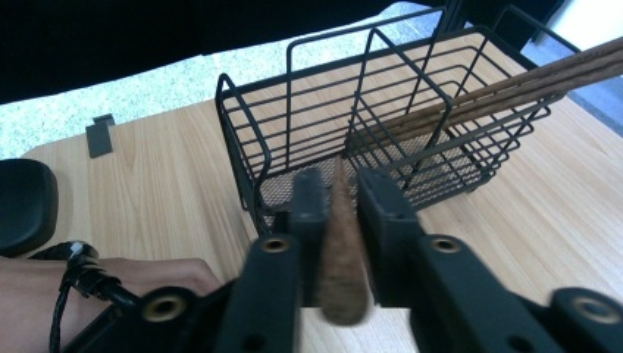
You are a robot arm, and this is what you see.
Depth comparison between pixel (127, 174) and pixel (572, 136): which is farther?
Pixel (572, 136)
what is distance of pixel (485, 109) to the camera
213 mm
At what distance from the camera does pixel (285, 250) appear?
71 mm
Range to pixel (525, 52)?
1540 mm
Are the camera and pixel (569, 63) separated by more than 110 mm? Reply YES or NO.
YES
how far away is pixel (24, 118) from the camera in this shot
1154 mm
